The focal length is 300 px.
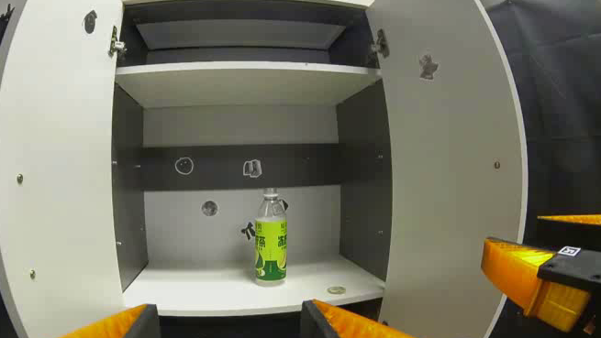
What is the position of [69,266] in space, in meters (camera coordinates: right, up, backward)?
(-0.245, -0.126, -0.231)

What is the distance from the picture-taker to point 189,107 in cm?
68.0

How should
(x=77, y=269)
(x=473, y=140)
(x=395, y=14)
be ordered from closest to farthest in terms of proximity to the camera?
(x=77, y=269)
(x=473, y=140)
(x=395, y=14)

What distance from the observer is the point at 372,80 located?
0.561 meters

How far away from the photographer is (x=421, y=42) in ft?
1.277

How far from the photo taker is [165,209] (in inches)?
25.76

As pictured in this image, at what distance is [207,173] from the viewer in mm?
686

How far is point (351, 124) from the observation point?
0.693 metres

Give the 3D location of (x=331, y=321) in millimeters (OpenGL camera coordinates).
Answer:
(20, -85, -128)

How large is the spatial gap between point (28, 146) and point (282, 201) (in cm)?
60.1

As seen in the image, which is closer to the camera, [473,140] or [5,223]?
[5,223]

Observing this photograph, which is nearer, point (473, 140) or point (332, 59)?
point (473, 140)

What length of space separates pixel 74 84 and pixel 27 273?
253 mm

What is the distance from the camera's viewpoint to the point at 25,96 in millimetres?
164

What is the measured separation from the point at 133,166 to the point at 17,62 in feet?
1.452

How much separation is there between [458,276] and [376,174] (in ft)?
0.986

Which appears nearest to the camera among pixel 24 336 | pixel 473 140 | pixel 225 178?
pixel 24 336

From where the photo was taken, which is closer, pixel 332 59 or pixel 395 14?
pixel 395 14

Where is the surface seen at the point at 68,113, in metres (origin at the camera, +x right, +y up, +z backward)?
(-0.257, 0.075, -0.249)

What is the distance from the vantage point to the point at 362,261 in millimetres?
632

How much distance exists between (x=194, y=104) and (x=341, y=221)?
504 millimetres

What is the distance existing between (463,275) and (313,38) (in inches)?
25.87

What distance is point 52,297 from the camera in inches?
7.27
